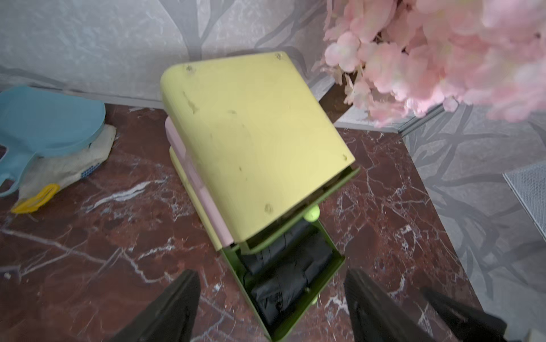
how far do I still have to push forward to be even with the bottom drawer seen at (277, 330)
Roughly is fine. 103 millimeters.
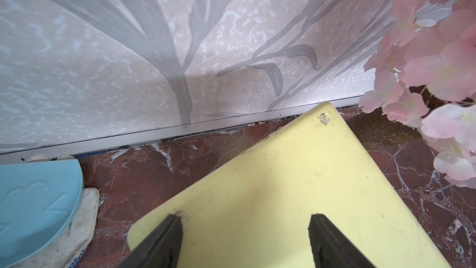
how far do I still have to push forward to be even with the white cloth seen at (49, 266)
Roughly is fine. 68 millimeters.
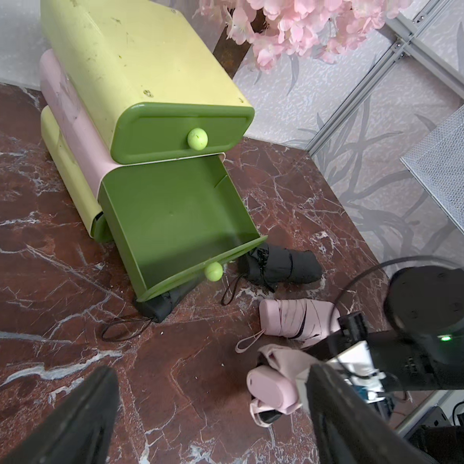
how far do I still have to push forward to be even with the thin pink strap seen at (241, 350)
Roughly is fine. 215 millimeters.
